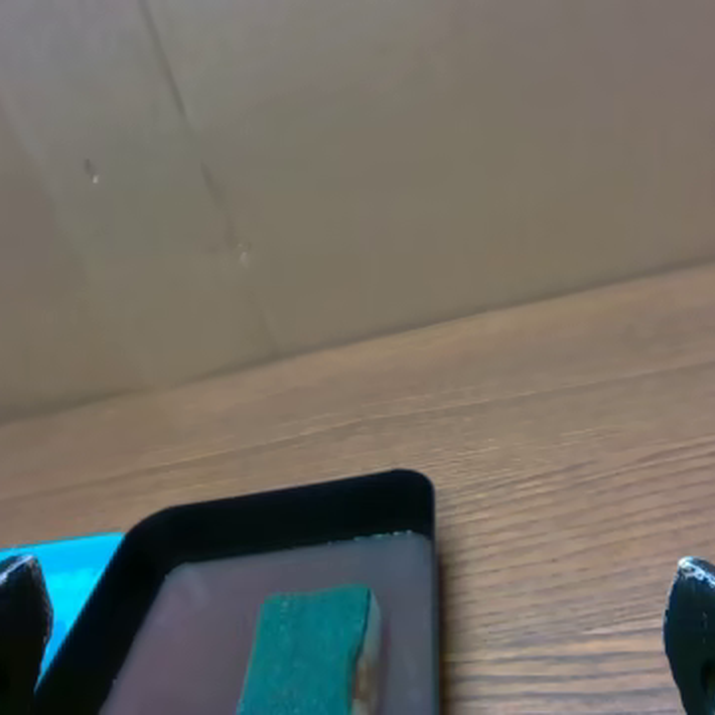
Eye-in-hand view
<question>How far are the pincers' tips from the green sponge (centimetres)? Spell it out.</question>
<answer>Twenty-one centimetres.</answer>
